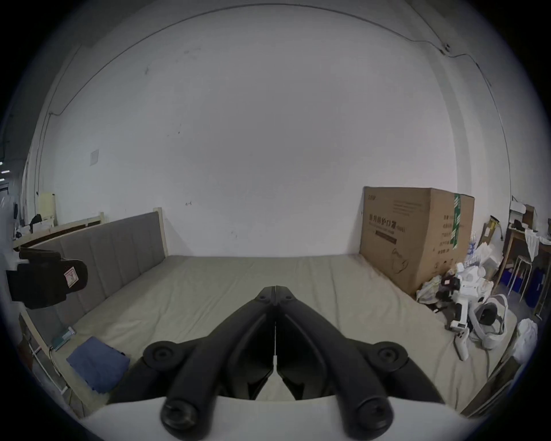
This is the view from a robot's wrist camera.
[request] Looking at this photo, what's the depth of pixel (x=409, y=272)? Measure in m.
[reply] 0.575 m
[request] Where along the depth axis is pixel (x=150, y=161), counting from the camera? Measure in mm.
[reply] 989 mm
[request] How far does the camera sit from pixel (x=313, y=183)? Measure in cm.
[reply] 103.1 cm
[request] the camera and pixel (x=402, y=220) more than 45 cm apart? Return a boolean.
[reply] true
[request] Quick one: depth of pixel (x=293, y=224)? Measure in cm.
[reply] 108.0 cm
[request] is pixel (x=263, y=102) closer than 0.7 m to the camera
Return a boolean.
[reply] false
